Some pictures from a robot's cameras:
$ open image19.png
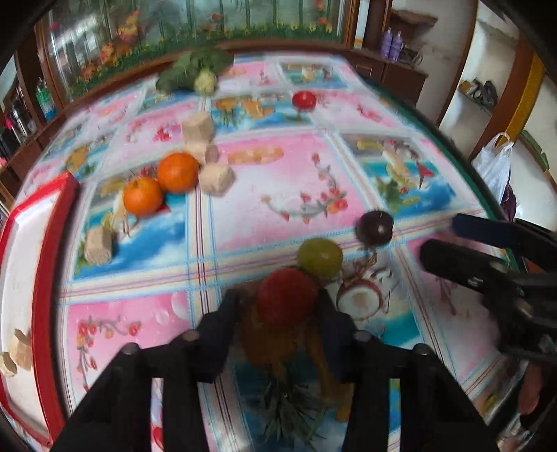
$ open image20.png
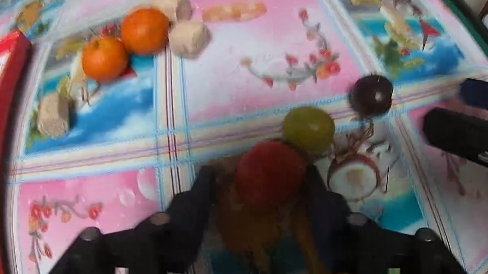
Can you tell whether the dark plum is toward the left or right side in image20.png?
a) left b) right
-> b
